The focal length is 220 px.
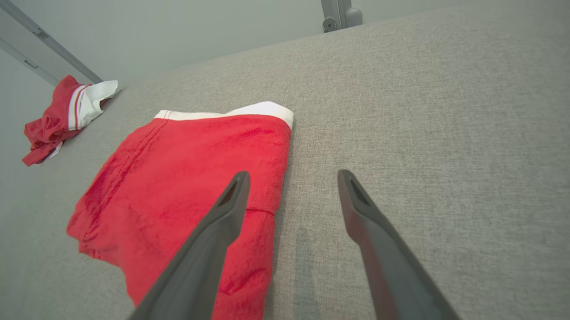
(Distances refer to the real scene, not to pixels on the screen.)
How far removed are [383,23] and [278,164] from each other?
0.23 meters

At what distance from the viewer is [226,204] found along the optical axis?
8.7 centimetres

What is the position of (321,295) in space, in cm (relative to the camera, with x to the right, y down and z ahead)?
(2.4, 8.6, 13.6)

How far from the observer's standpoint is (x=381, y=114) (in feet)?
0.60

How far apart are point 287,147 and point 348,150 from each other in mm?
49

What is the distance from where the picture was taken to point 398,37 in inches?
9.24

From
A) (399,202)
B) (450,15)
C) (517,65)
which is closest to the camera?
(399,202)

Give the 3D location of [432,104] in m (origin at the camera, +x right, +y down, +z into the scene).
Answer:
(0.120, -0.044, 0.174)

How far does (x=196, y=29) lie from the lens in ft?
1.98

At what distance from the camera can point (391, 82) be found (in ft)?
0.66

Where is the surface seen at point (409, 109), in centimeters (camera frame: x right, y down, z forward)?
(10.4, -4.1, 17.9)

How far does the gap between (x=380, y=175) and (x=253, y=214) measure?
0.09m

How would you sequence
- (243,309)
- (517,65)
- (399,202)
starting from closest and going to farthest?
(243,309)
(399,202)
(517,65)

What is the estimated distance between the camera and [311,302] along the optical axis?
0.14m

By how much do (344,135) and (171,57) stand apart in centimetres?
72.5

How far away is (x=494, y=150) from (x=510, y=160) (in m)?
0.01

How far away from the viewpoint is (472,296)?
4.40 inches

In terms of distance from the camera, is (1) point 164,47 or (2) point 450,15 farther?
(1) point 164,47

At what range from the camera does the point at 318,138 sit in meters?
0.19

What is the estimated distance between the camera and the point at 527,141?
138 millimetres

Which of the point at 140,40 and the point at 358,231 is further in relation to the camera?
the point at 140,40

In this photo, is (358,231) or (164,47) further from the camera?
(164,47)

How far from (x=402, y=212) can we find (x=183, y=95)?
0.31 meters
